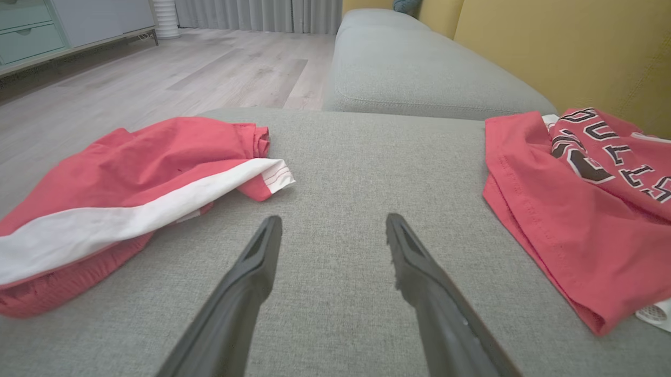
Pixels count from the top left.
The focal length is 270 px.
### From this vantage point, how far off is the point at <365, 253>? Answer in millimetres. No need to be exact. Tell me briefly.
That's 195 mm.

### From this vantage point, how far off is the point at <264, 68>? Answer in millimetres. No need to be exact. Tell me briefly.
That's 1986 mm.

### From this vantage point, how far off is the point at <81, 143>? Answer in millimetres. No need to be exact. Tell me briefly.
That's 1023 mm.

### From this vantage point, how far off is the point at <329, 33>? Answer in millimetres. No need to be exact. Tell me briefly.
That's 3368 mm.

